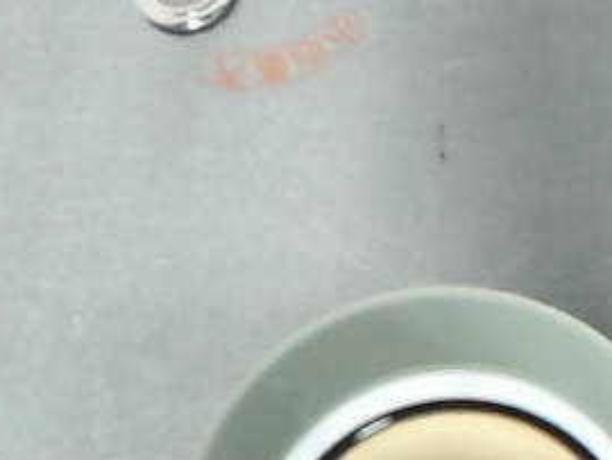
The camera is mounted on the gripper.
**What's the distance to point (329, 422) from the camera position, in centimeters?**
10.9

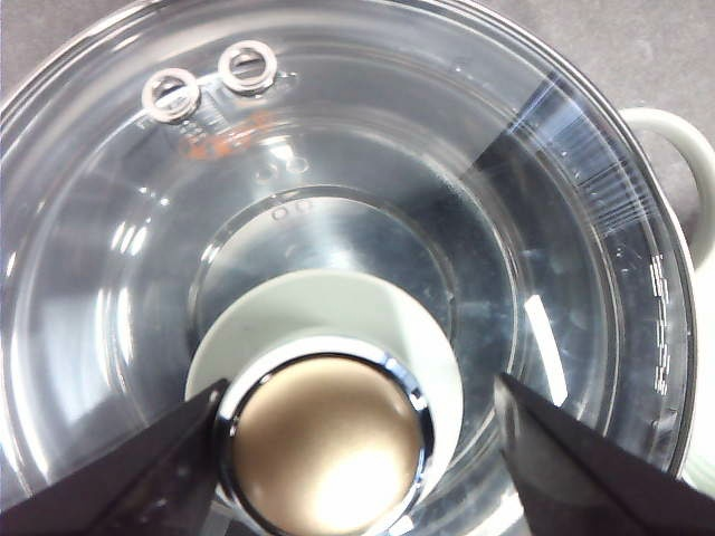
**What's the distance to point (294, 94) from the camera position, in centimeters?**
15.9

